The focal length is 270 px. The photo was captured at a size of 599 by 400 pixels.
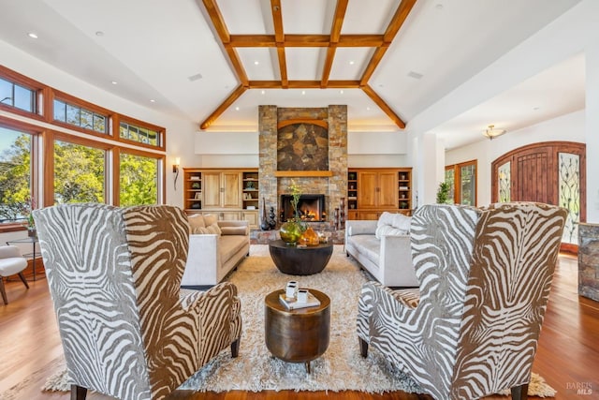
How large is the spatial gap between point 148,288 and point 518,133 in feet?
27.7

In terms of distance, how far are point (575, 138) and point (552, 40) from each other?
313cm

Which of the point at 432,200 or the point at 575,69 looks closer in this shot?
the point at 575,69

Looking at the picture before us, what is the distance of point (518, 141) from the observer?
663cm

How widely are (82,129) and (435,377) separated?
6273mm

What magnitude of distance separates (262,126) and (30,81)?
4.93 metres

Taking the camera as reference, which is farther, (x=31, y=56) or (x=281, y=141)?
(x=281, y=141)

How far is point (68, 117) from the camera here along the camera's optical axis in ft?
15.3

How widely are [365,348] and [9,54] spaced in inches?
227

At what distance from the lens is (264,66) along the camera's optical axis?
6.08 metres

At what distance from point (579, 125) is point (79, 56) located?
907 cm

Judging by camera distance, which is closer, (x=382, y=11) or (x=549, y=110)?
(x=382, y=11)

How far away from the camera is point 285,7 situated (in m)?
4.19

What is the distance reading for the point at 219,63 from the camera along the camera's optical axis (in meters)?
5.62

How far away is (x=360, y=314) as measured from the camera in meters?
1.96

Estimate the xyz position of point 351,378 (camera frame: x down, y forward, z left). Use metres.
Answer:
(1.17, 1.74, -0.34)

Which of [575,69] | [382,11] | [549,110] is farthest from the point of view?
[549,110]

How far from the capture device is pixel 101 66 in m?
4.46

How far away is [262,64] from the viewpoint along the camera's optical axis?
19.7 ft

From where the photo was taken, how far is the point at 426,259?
1.35 m

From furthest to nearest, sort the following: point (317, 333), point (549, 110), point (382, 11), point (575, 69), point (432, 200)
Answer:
point (432, 200) > point (549, 110) > point (382, 11) > point (575, 69) > point (317, 333)

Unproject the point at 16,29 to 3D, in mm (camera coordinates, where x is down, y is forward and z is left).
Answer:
(-2198, 3422, 3653)

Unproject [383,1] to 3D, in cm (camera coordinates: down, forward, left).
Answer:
(-303, 405, -128)
